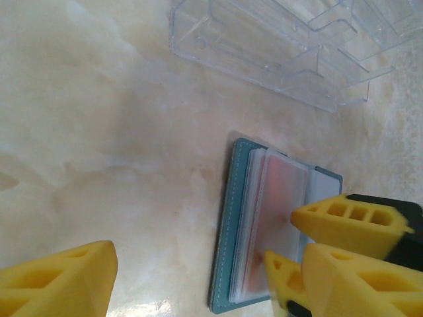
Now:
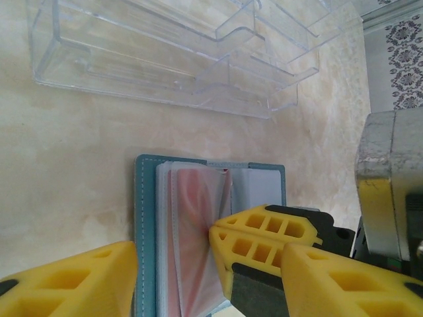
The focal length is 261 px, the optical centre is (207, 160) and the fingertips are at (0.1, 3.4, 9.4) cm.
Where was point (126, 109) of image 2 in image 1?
[228, 85]
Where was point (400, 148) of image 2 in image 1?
out of view
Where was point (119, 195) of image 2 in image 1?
[218, 158]
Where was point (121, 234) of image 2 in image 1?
[216, 190]
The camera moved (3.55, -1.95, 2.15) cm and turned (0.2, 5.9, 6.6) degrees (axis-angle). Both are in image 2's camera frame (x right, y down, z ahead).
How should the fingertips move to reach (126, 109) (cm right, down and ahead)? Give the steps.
Match in image 1: (228, 85)
Lens distortion: small
With the camera's turn undone = (228, 85) rotated by (-0.2, -5.9, -6.6) degrees = (192, 86)
Disparity in x = 192 - 126 = 66 px
Pixels from centre = 192 - 207 = -15 px
Depth = (focal length * move right - pixels from centre * move ahead) / disparity = (261 * 3.55 - (-15) * 2.15) / 66 = (926.55 - (-32.25)) / 66 = 958.8 / 66 = 14.5 cm
Right of the camera = (x - centre x) * depth / focal length = (126 - 207) * 14.5 / 261 = -4.5 cm
Down from the camera = (y - centre y) * depth / focal length = (109 - 160) * 14.5 / 261 = -2.8 cm
Offset = (right, down, depth) - fingertips = (-4.5, -2.8, 14.5) - (0.1, 3.4, 9.4) = (-4.6, -6.2, 5.1) cm
Is that point where the fingertips would close? no
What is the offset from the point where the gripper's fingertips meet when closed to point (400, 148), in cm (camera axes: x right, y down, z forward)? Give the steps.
Match in image 1: out of view, so can't triangulate
Depth: about 7.5 cm
Right of the camera = (x - centre x) * depth / focal length = (400 - 207) * 7.5 / 261 = 5.5 cm
Down from the camera = (y - centre y) * depth / focal length = (148 - 160) * 7.5 / 261 = -0.3 cm
Offset = (right, down, depth) - fingertips = (5.5, -0.3, 7.5) - (0.1, 3.4, 9.4) = (5.4, -3.7, -1.9) cm
Is that point where the fingertips would close? no
